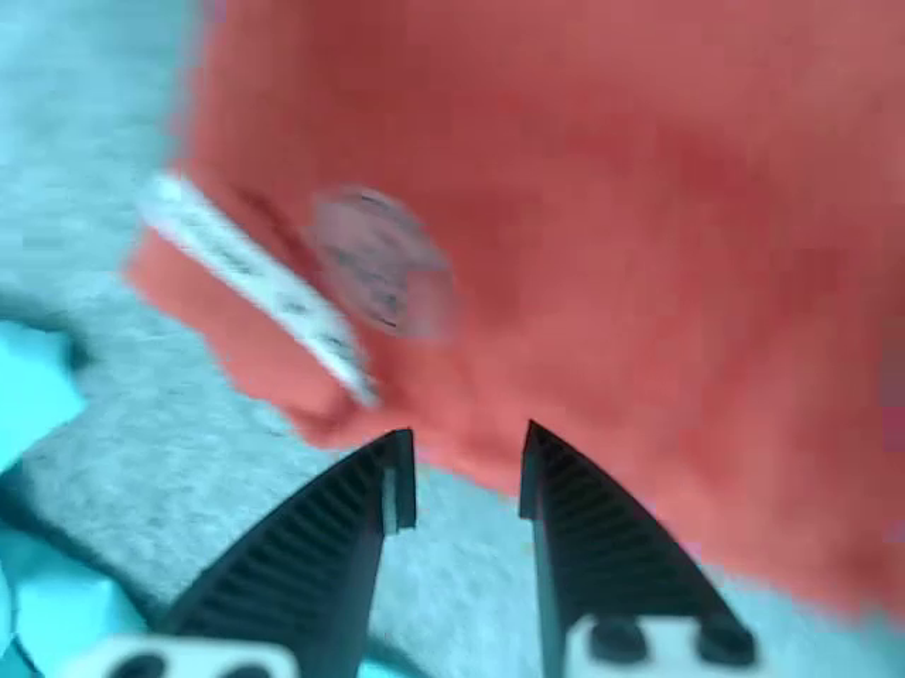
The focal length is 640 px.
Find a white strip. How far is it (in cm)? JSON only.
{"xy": [262, 290], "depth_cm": 17.0}
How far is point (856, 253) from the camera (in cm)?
15.2
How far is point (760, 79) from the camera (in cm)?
14.3
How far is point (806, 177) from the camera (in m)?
0.149
